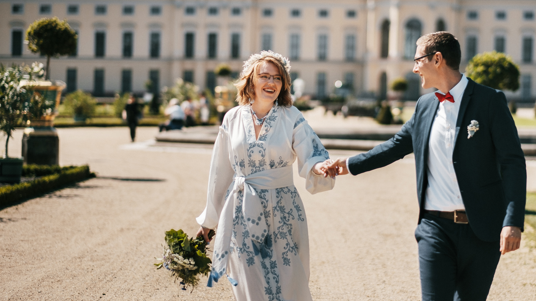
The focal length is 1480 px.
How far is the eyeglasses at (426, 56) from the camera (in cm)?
685.0
